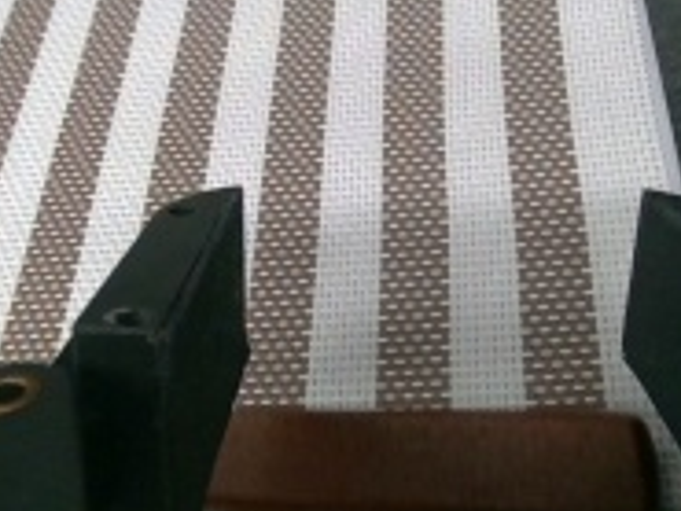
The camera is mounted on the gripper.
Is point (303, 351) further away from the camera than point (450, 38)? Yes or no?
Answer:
No.
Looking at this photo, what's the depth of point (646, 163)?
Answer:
That's 13.6 cm.
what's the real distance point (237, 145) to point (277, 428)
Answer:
Straight line: 6.4 cm.
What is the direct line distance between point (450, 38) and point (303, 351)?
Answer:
Roughly 6.9 cm.
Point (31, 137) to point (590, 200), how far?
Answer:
About 11.3 cm.
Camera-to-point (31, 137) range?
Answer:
It's 16.8 cm away.
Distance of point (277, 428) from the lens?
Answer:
Roughly 11.2 cm from the viewpoint.
